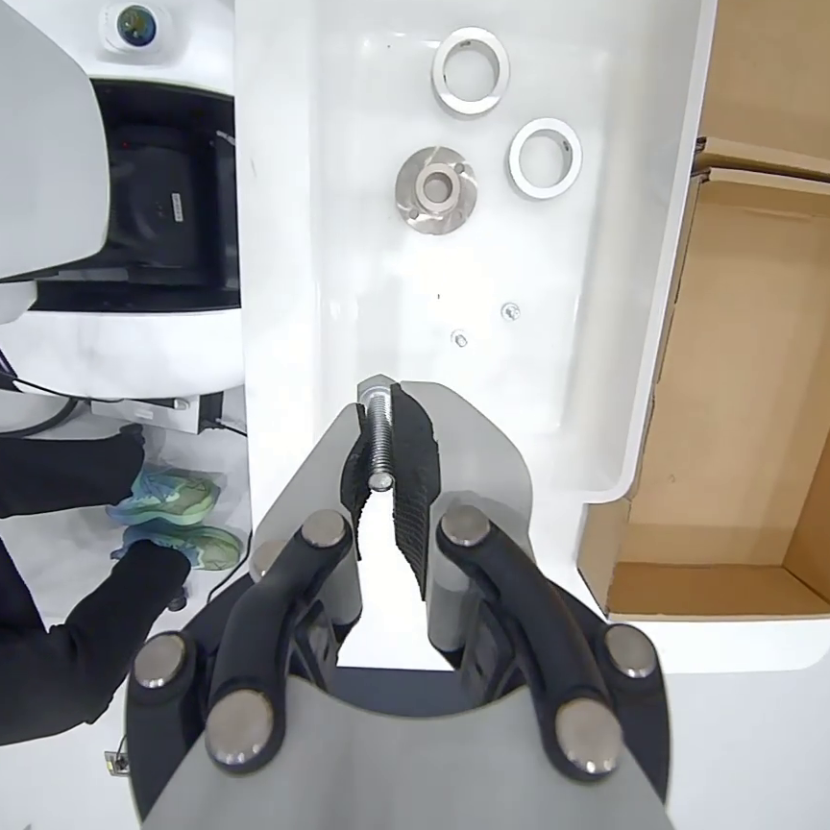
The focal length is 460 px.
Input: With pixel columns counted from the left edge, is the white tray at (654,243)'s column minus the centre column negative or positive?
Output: positive
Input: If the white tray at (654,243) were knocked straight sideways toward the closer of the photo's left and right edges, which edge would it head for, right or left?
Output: right
